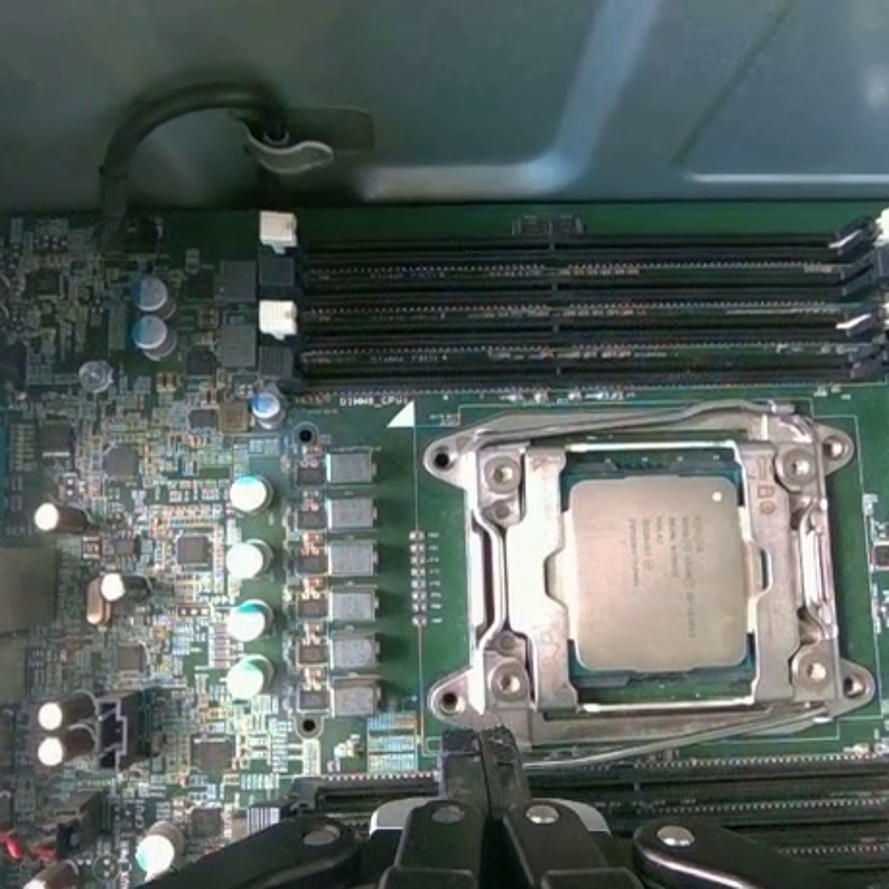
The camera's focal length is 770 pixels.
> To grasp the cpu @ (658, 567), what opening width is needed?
~4.4 cm
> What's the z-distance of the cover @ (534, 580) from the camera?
~17.1 cm
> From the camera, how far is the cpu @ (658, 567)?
~17.0 cm
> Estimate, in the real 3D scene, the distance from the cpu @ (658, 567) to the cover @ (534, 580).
~2.8 cm
